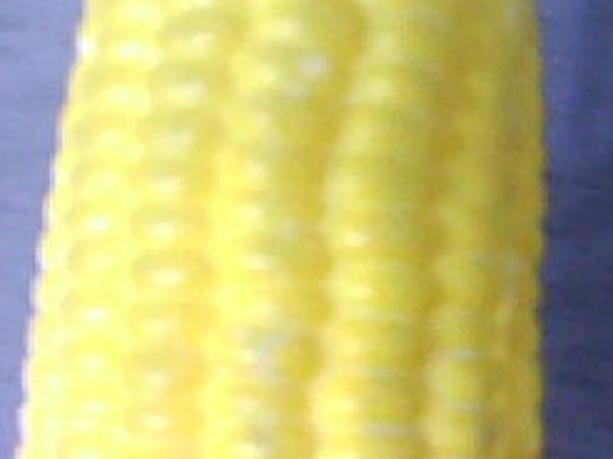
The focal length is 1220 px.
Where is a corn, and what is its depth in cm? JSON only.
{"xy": [285, 412], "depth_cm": 8.6}
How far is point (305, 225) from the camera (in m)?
0.088
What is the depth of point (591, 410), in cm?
19.6
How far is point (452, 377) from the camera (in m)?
0.090
